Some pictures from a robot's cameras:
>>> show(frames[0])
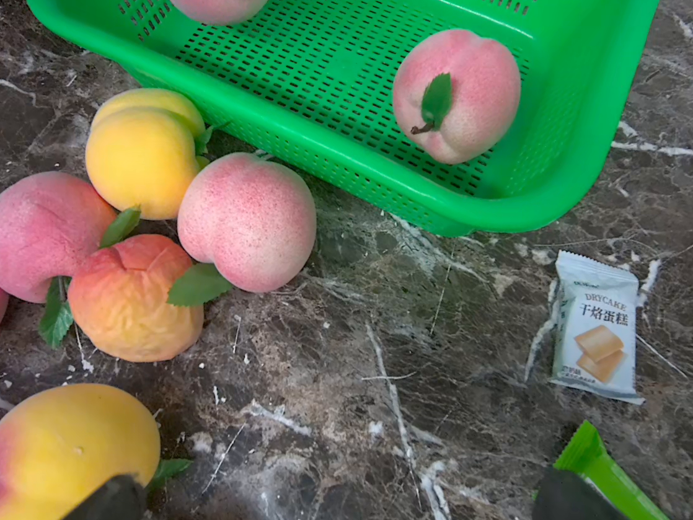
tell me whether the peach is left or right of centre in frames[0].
Right
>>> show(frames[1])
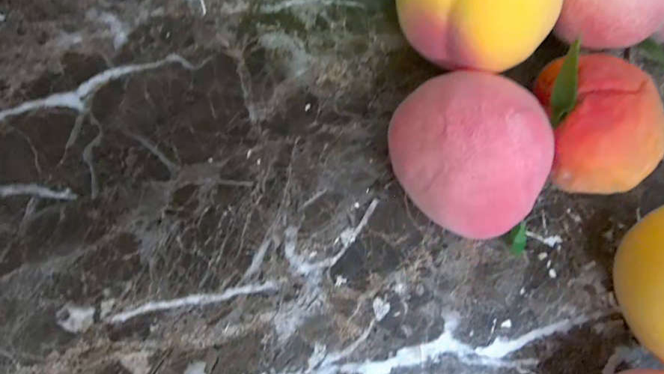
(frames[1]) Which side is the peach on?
Right
